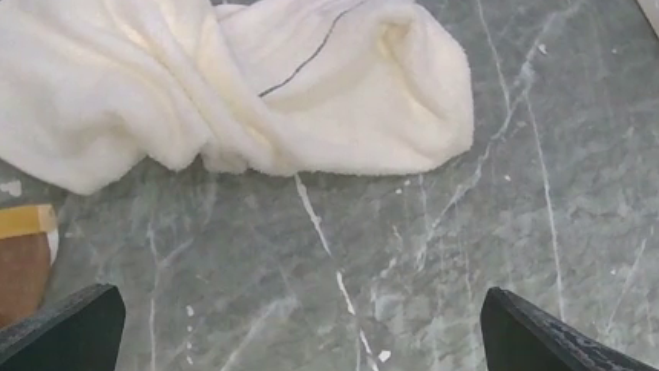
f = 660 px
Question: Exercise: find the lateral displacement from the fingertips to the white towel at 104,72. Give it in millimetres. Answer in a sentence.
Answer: Lining my fingers up with the white towel at 104,72 takes a sideways move of 134 millimetres to the left.

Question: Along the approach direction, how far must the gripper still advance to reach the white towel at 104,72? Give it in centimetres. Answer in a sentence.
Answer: The gripper's remaining advance to be level with the white towel at 104,72 is 25.1 centimetres.

